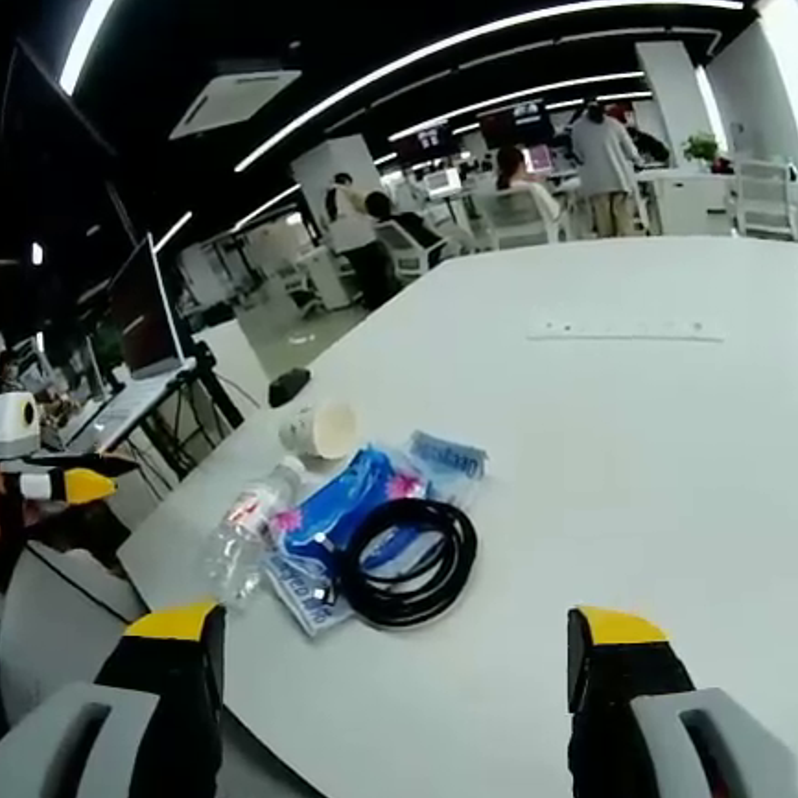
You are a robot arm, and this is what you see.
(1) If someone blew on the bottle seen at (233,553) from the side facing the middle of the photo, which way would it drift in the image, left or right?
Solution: Left
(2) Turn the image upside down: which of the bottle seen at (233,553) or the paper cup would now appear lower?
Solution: The paper cup
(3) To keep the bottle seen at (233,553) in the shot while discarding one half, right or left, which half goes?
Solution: Right
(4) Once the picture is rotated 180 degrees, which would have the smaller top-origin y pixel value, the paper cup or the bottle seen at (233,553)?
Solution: The bottle
